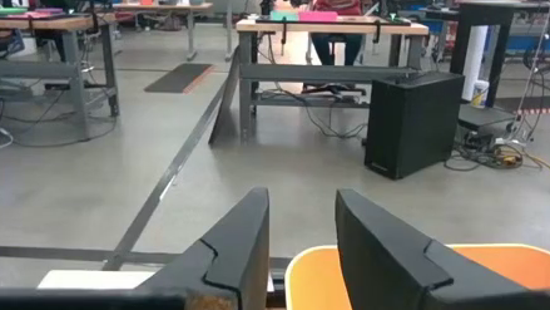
Operator: I need to know which of pixel column 382, row 16 and pixel column 475, row 108 is farther from the camera.
Robot: pixel column 475, row 108
Operator: Can you measure pixel column 396, row 170 to pixel column 371, row 112? No need to be exact. Write numbers in words.
Robot: thirty-six centimetres
Operator: Let me know the depth of pixel column 357, row 99. No need to be exact. Write numbers in words.
Robot: two hundred ninety-seven centimetres
Operator: Report the depth value at pixel column 371, row 112. No need to be exact. Write numbers in words.
Robot: two hundred forty centimetres
Operator: Which sits in front relative to the camera, pixel column 392, row 43 or pixel column 396, row 170?
Robot: pixel column 396, row 170
